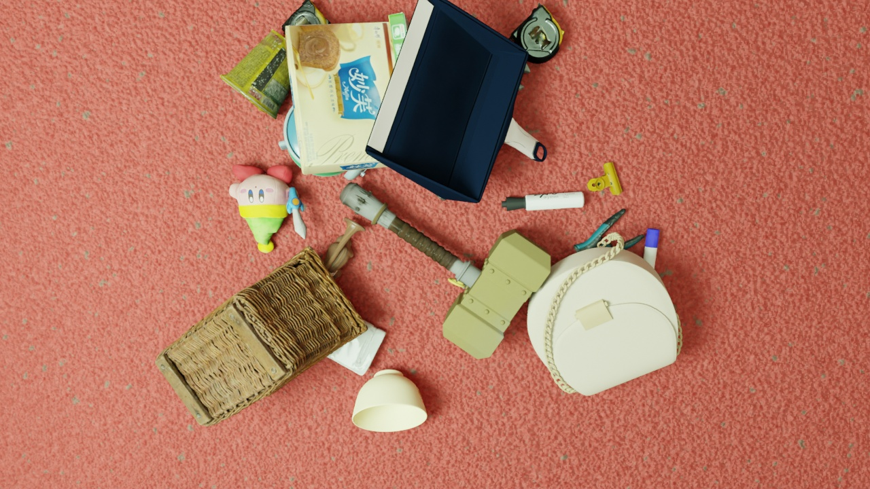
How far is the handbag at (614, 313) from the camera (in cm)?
95.0
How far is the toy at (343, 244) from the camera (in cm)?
99.9
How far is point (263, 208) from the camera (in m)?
0.947
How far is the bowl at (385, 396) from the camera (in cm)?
100.3
